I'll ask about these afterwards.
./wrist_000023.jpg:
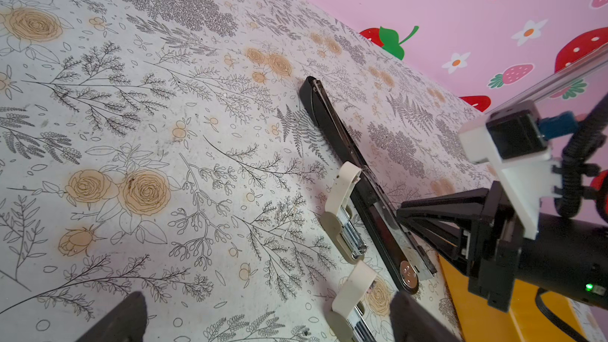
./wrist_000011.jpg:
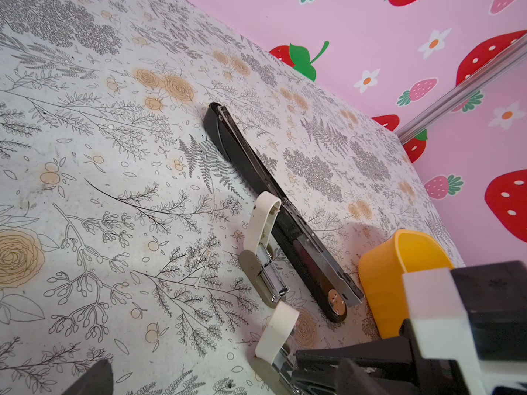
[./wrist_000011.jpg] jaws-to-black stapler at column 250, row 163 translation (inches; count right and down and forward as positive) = 1.3, -0.9, 9.3
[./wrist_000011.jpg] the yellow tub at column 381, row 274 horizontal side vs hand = right
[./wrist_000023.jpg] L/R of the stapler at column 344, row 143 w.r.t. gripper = right
